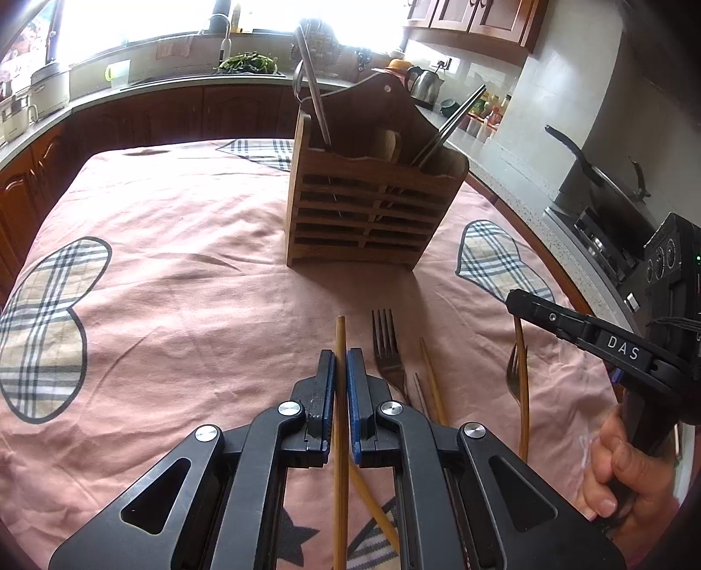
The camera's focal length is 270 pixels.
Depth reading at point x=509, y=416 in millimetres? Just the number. 188
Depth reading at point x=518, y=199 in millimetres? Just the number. 451
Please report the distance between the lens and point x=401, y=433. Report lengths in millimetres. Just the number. 64
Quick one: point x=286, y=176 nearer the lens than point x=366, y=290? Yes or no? no
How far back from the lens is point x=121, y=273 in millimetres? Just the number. 192
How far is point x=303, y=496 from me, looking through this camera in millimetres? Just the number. 127
